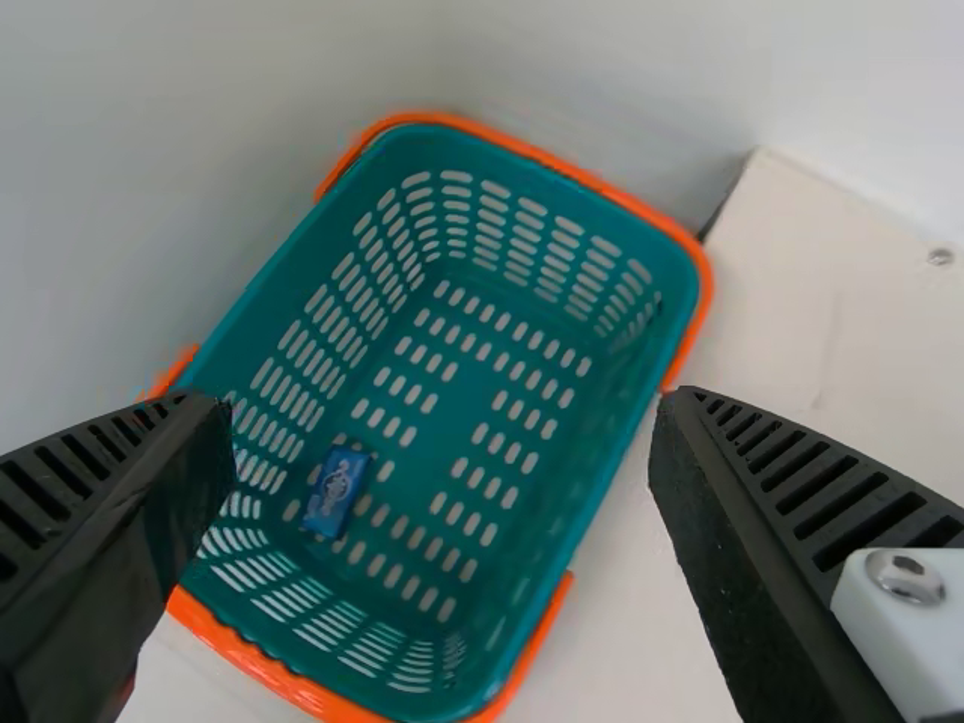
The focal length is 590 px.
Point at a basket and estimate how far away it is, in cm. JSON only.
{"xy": [473, 317], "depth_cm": 59.9}
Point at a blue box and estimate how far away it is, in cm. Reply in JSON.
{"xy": [336, 490], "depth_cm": 51.7}
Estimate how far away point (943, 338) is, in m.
0.449
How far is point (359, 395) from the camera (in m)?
0.570
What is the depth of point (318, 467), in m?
0.546
